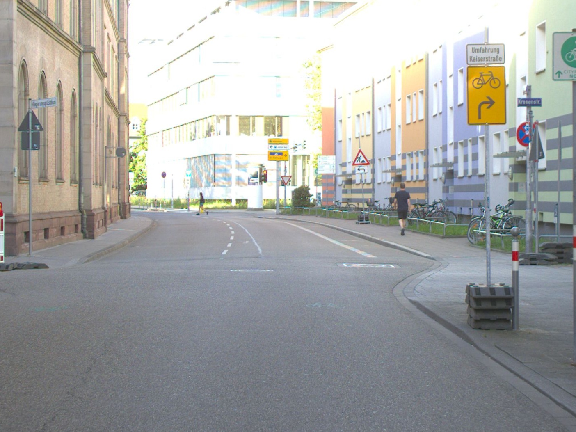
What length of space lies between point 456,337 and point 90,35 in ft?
98.3

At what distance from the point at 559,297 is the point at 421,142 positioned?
4779 cm

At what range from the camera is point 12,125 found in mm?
31732

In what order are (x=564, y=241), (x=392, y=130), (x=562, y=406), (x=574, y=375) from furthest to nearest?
(x=392, y=130), (x=564, y=241), (x=574, y=375), (x=562, y=406)

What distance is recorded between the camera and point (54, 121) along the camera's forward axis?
3717cm

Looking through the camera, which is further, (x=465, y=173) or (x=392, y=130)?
(x=392, y=130)

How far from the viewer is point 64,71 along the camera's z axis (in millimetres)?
37785

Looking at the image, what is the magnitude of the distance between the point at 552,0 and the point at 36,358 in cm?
2846

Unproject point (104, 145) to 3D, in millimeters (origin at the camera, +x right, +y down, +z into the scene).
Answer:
(-5788, -2213, 44306)

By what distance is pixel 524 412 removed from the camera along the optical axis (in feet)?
34.5

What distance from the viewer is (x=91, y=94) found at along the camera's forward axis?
43.8 metres

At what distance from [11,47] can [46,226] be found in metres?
4.09

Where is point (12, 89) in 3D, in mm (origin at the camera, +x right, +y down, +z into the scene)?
(-6207, -2842, 31689)

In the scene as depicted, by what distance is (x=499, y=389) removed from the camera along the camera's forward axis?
1159 cm

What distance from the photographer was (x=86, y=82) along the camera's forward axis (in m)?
42.5

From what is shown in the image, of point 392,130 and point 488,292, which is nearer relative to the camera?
point 488,292

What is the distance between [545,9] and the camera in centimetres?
4051

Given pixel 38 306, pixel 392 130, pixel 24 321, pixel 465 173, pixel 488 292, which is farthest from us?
pixel 392 130

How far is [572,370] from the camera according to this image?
12.8m

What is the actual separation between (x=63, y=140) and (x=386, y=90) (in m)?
42.9

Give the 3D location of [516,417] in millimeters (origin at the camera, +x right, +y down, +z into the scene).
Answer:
(1655, 1450, 10176)

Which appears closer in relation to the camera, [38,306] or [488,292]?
[38,306]

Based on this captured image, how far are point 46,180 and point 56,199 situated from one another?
14.6 ft
